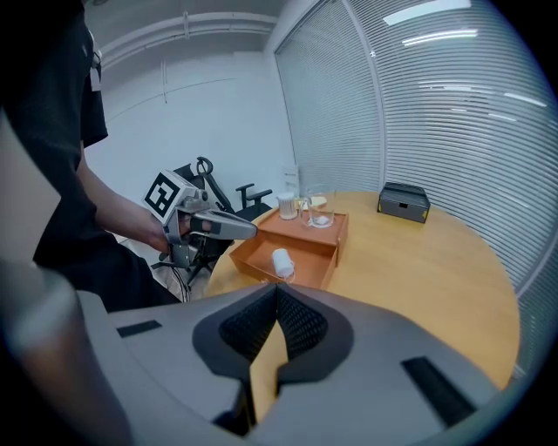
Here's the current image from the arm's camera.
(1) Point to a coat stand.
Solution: There isn't a coat stand in this view.
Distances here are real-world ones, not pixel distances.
(2) From the spot at pixel (168, 238), how far is the spot at pixel (356, 250)? No need to be exact.
Solution: They're about 0.42m apart.
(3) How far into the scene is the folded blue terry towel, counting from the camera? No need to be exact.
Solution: I'd need a view that shows the folded blue terry towel, and this one doesn't.
(4) Looking at this photo, what's the depth of the spot at pixel (357, 226)? No need to be exact.
Solution: 0.44m, roughly.
(5) Locate the black box and estimate the distance from the camera (meters).
Solution: (403, 202), 0.39m
(6) Give the pixel coordinates of the orange open box.
Solution: (336, 232)
